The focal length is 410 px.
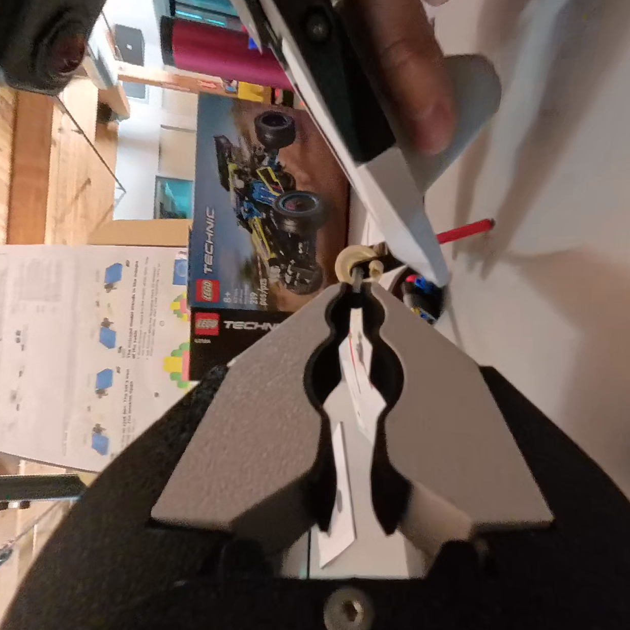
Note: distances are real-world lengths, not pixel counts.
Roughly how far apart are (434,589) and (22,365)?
0.672m

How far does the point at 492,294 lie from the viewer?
16.0 centimetres

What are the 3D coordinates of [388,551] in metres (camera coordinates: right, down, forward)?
(0.048, 0.151, 0.252)

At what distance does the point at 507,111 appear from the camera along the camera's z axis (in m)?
0.159

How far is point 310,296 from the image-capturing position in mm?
395

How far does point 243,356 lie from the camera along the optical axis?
0.102 meters

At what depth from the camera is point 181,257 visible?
0.513 m

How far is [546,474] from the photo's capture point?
0.067 m

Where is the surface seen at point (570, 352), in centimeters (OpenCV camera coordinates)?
(7.8, 1.2, 11.8)

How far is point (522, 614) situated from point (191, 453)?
0.189ft

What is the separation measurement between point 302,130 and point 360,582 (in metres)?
0.400

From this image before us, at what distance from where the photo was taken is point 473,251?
17.7 cm

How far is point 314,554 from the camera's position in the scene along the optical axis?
0.475 meters

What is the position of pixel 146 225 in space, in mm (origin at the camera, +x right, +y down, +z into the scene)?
(-203, -108, 531)

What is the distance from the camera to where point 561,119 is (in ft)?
0.424
